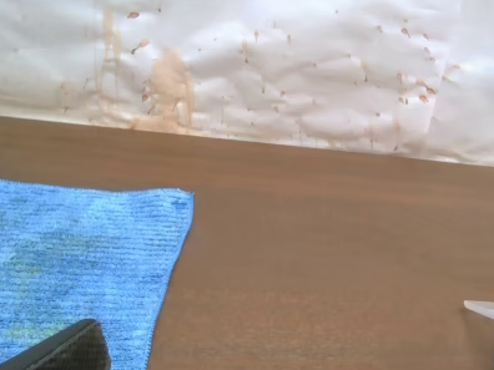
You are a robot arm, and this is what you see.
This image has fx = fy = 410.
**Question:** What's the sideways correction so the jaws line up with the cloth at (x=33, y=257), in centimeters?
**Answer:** 23.1 cm left.

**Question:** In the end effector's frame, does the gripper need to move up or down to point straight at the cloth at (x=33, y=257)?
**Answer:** Down.

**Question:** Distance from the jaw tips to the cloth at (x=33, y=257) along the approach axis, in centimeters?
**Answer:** 19.4 cm.

